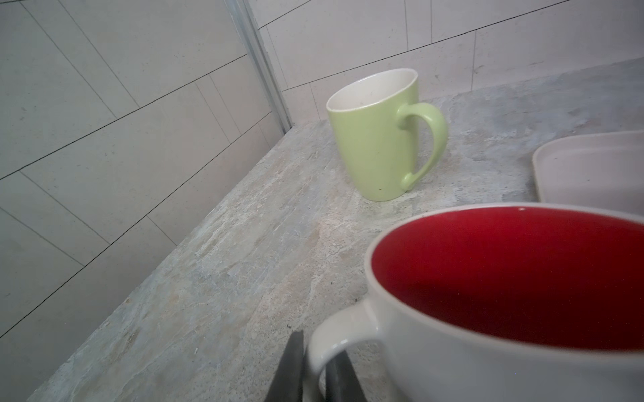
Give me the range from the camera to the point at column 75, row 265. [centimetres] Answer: 29.4cm.
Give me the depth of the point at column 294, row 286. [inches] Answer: It's about 8.2in away.
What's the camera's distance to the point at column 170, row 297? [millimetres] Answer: 263mm or so.
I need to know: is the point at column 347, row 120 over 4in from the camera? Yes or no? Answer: yes
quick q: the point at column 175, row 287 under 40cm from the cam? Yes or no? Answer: yes
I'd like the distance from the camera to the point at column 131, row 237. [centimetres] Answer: Maybe 34.0cm.
